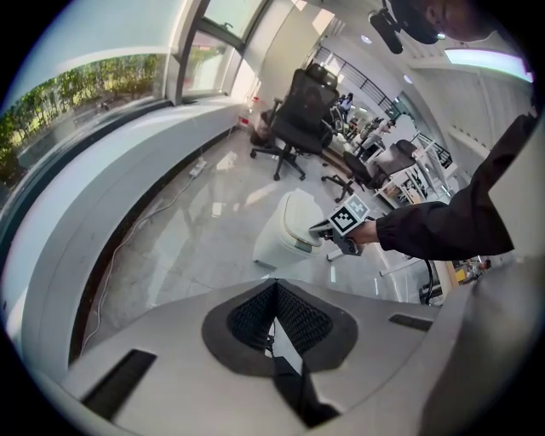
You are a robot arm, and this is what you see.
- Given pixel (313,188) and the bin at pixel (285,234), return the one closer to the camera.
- The bin at pixel (285,234).
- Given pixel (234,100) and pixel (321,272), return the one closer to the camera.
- Pixel (321,272).
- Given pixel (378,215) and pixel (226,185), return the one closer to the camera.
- Pixel (226,185).
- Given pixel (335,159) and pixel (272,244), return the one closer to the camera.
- Pixel (272,244).
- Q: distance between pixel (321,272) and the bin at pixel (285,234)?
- Approximately 64.0 cm.
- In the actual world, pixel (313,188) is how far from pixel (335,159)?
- Approximately 131.5 cm.
